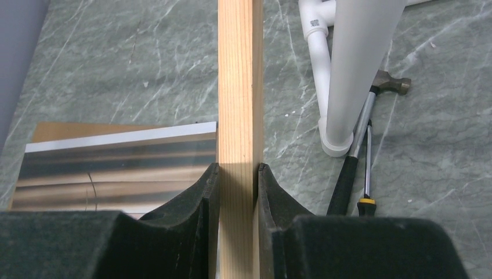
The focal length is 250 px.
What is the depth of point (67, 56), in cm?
52.5
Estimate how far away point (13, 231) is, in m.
0.03
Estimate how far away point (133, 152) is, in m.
0.41
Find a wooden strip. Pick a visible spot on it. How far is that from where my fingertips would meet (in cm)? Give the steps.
Where the fingertips would meet: pixel (240, 170), depth ≈ 14.9 cm
Wooden strip: pixel (239, 11), depth ≈ 13.5 cm
Forward = object depth - fingertip depth = 13.5 - 14.9 = -1.4 cm
Right of the fingertips ≈ 0.0 cm
Down from the fingertips ≈ -8.6 cm
Total distance = √(forward² + right² + down²) = √((-1.4)² + 0.0² + (-8.6)²) = 8.7 cm
